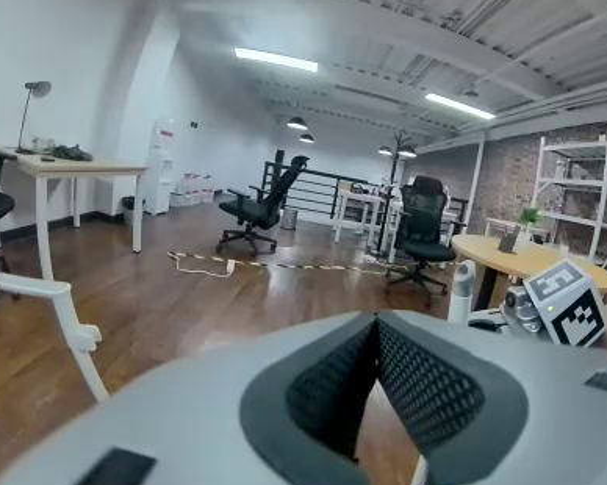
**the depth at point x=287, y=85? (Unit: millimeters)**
roughly 5763 mm

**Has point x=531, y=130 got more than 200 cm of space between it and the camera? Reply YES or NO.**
YES

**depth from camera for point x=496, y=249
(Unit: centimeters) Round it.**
roughly 119 cm

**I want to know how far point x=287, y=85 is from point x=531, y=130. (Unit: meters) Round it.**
roughly 6.18 m

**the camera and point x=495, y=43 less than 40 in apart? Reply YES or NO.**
NO

